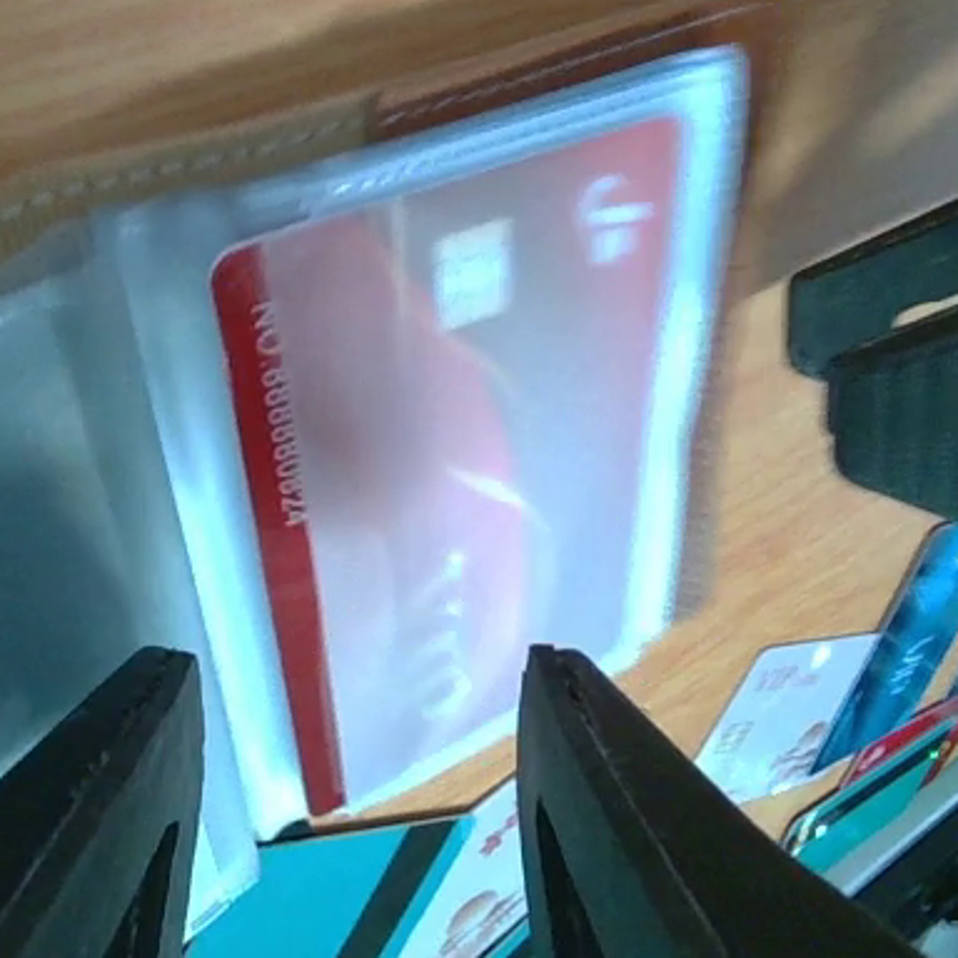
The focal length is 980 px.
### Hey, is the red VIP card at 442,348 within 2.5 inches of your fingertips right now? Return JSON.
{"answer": true}

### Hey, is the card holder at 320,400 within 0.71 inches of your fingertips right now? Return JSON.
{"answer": false}

